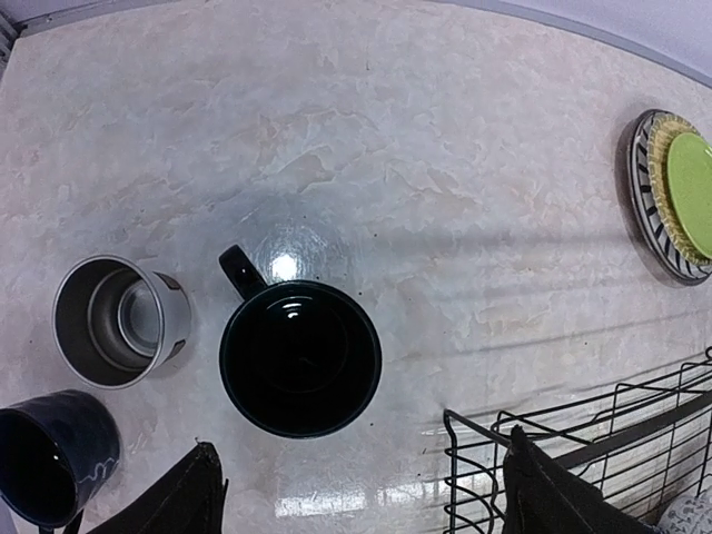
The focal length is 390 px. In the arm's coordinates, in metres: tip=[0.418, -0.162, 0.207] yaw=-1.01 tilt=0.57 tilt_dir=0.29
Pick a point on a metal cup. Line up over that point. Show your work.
Metal cup: at (122, 316)
Where the gripper would land: (317, 362)
Offset right in the image: about -0.152 m
Offset up in the image: about 0.034 m
Image right, in the arm's axes = (cos(yaw), sin(yaw)) = (cos(-1.01), sin(-1.01)) = (0.532, -0.847)
Image up, in the arm's axes = (-sin(yaw), cos(yaw)) = (0.847, 0.532)
Move = offset right * image right + offset up * image up = -0.152 * (0.532, -0.847) + 0.034 * (0.847, 0.532) = (-0.052, 0.147) m
Goal = tip + move = (0.418, -0.162) + (-0.052, 0.147) = (0.366, -0.015) m
Distance to move = sqrt((-0.052)^2 + 0.147^2) = 0.156 m
Lined up already (within 0.02 m)? 0.156 >= 0.02, so no
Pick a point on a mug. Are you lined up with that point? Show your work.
Mug: at (300, 347)
Where the gripper would land: (317, 362)
Offset right in the image: about -0.011 m
Offset up in the image: about 0.011 m
Image right, in the arm's axes = (cos(yaw), sin(yaw)) = (cos(-1.01), sin(-1.01)) = (0.532, -0.847)
Image up, in the arm's axes = (-sin(yaw), cos(yaw)) = (0.847, 0.532)
Move = offset right * image right + offset up * image up = -0.011 * (0.532, -0.847) + 0.011 * (0.847, 0.532) = (0.003, 0.015) m
Goal = tip + move = (0.418, -0.162) + (0.003, 0.015) = (0.421, -0.147) m
Distance to move = sqrt(0.003^2 + 0.015^2) = 0.015 m
Lined up (within 0.02 m)? 0.015 < 0.02, so yes
